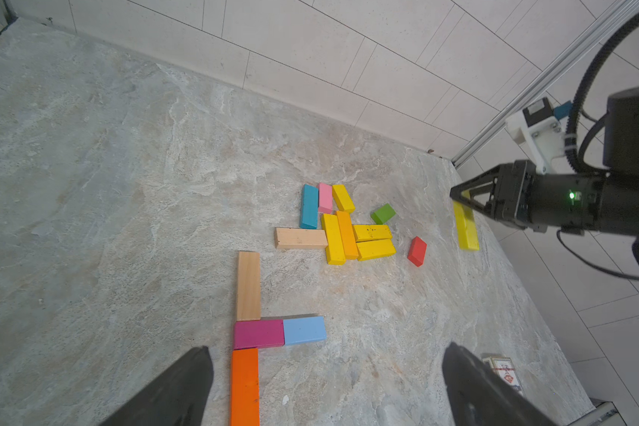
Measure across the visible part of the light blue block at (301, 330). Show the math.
Physical size ≈ 5.5 cm
Opposite edges: (284, 332), (325, 328)
Size in pixels = √((325 − 284)² + (332 − 328)²) = 41 px
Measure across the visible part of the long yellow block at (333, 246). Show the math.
Physical size ≈ 8.9 cm
Opposite edges: (328, 214), (337, 264)
Size in pixels = √((337 − 328)² + (264 − 214)²) = 51 px
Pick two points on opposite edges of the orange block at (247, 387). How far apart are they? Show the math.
Physical size ≈ 2.8 cm
Opposite edges: (231, 387), (258, 387)
Size in pixels = 258 − 231 = 27 px
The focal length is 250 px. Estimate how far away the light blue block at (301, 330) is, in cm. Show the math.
Distance from the camera = focal length × physical size ÷ size in pixels = 250 × 5.5 ÷ 41 = 33.5 cm
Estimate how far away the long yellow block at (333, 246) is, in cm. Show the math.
Distance from the camera = focal length × physical size ÷ size in pixels = 250 × 8.9 ÷ 51 = 43.6 cm
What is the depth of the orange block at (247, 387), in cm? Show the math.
Distance from the camera = focal length × physical size ÷ size in pixels = 250 × 2.8 ÷ 27 = 25.9 cm
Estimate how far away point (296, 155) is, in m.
0.512
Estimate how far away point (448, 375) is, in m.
0.087
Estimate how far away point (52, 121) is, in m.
0.332
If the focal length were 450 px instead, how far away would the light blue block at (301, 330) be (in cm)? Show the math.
Distance from the camera = focal length × physical size ÷ size in pixels = 450 × 5.5 ÷ 41 = 60.4 cm
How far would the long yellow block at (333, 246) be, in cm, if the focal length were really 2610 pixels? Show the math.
Distance from the camera = focal length × physical size ÷ size in pixels = 2610 × 8.9 ÷ 51 = 455.5 cm
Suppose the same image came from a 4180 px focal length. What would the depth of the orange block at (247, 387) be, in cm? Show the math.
Distance from the camera = focal length × physical size ÷ size in pixels = 4180 × 2.8 ÷ 27 = 433.5 cm
